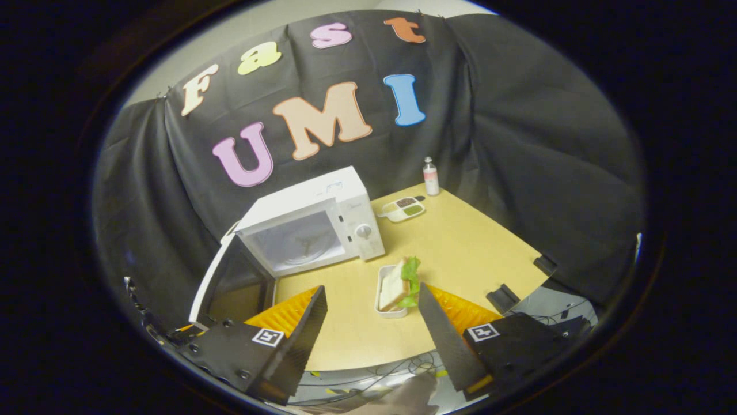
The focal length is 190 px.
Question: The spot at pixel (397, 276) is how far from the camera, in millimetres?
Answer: 375 mm

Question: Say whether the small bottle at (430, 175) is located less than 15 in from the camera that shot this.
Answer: No

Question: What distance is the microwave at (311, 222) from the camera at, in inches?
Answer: 28.8 in

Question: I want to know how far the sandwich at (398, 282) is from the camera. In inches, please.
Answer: 14.2 in

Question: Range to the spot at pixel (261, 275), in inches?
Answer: 19.0 in

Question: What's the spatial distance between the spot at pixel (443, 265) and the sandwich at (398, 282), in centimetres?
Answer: 18.1 cm

